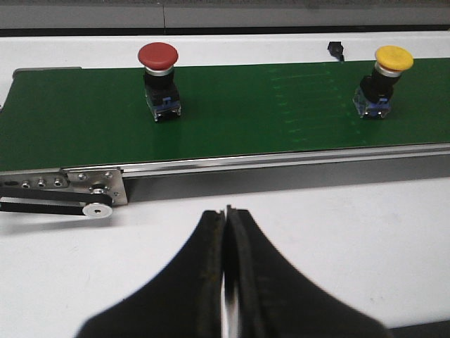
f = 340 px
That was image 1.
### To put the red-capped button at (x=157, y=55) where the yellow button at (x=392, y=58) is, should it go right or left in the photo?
right

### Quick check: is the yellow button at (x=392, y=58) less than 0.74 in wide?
No

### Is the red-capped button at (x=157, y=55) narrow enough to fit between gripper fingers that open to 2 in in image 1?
Yes

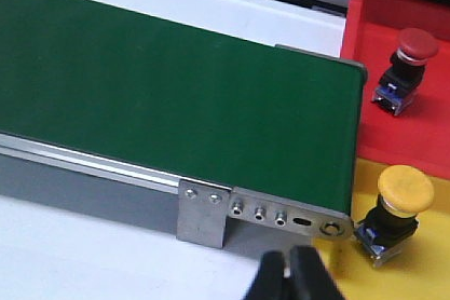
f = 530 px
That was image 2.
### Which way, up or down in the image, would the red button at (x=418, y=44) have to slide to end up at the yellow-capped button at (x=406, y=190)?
down

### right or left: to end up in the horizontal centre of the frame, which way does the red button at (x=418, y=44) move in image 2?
left

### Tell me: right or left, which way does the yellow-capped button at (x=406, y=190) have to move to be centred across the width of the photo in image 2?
left

